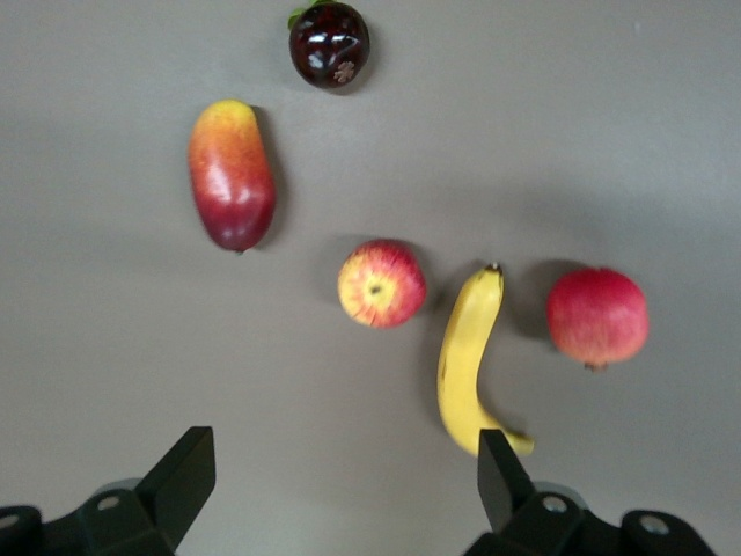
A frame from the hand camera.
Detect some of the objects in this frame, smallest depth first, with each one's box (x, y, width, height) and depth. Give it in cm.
1. red pomegranate: [546, 268, 104, 103]; 33.5 cm
2. red yellow apple: [338, 239, 88, 89]; 35.2 cm
3. yellow banana: [438, 264, 96, 192]; 38.1 cm

